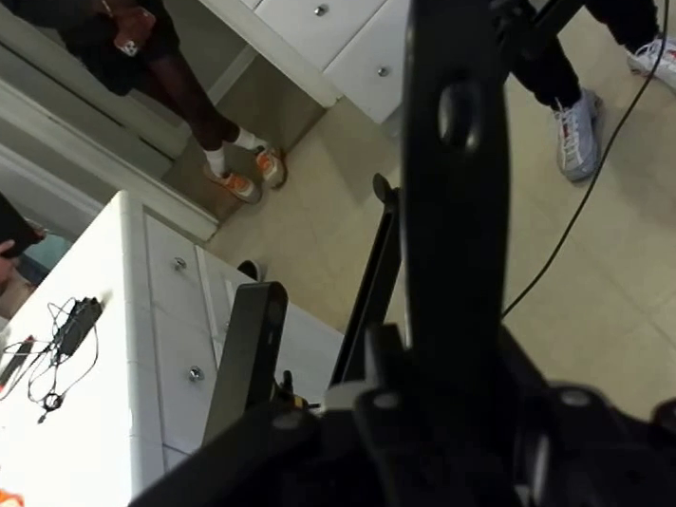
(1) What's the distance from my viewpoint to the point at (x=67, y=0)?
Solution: 2.33 metres
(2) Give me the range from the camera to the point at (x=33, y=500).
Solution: 1.09 metres
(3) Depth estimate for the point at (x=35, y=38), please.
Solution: 3.29 metres
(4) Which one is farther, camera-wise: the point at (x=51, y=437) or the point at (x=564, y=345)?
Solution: the point at (x=564, y=345)
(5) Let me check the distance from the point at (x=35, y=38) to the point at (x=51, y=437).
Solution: 2.67 metres
